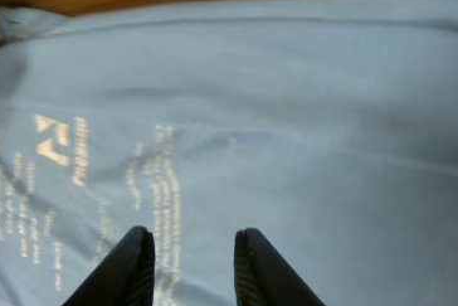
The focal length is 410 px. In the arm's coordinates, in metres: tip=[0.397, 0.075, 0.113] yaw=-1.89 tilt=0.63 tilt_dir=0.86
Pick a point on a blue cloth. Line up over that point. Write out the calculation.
Blue cloth: pixel (365, 121)
Going straight down, the gripper lands at: (341, 126)
Error right in the image ≈ 0.010 m
Error up in the image ≈ 0.004 m
Image right, in the arm's axes = (cos(yaw), sin(yaw)) = (cos(-1.89), sin(-1.89)) = (-0.314, -0.949)
Image up, in the arm's axes = (-sin(yaw), cos(yaw)) = (0.949, -0.314)
Move = error right × image right + error up × image up = 0.010 × (-0.314, -0.949) + 0.004 × (0.949, -0.314) = (0.001, -0.011) m
New position = tip + move = (0.397, 0.075) + (0.001, -0.011) = (0.398, 0.064) m
Length of the move = √(0.001² + (-0.011)²) = 0.011 m
Lined up before the move (within 0.02 m)? 0.011 < 0.02, so yes
